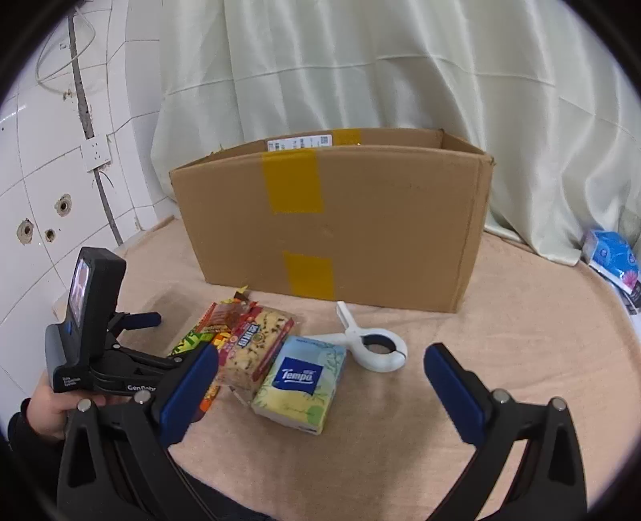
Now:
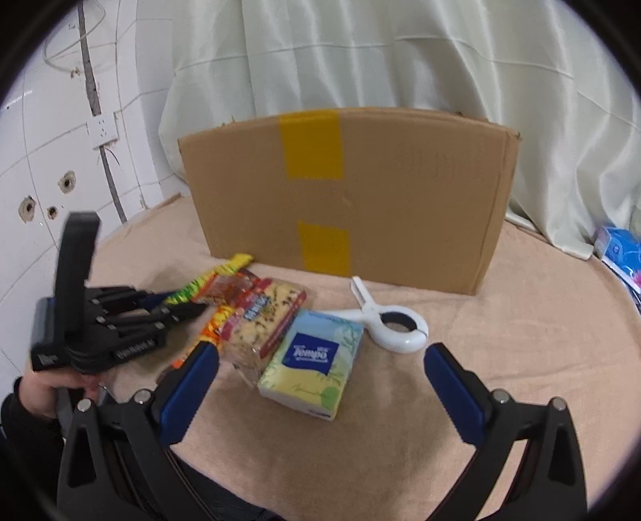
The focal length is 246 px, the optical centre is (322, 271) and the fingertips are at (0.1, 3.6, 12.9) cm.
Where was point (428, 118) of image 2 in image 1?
[400, 151]
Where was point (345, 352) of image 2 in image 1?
[329, 374]
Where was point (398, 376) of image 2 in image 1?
[380, 393]
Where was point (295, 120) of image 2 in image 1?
[276, 157]
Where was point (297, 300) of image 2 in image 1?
[285, 327]
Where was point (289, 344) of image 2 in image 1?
[278, 368]
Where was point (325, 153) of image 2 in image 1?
[305, 187]
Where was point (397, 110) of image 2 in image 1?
[372, 143]
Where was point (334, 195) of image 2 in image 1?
[315, 227]
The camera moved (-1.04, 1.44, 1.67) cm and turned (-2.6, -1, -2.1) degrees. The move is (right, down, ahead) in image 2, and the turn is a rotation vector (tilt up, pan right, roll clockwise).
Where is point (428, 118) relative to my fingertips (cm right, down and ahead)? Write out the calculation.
Match in image 1: (400, 151)
Lens distortion: too large to triangulate
Depth by eye ≈ 13.4 cm
Right of the camera ≈ 7.3 cm
Down from the camera ≈ -10.6 cm
From the fingertips = (right, down, depth) − fingertips = (7.3, -10.6, 13.4) − (0.1, 3.6, 12.9) = (7.2, -14.2, 0.5) cm
Between the fingers? no
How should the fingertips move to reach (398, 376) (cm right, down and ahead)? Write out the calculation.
Match in image 1: (380, 393)
Lens distortion: too large to triangulate
Depth by eye ≈ 16.1 cm
Right of the camera ≈ 5.6 cm
Down from the camera ≈ 7.6 cm
From the fingertips = (right, down, depth) − fingertips = (5.6, 7.6, 16.1) − (0.1, 3.6, 12.9) = (5.5, 4.0, 3.2) cm
Between the fingers? no
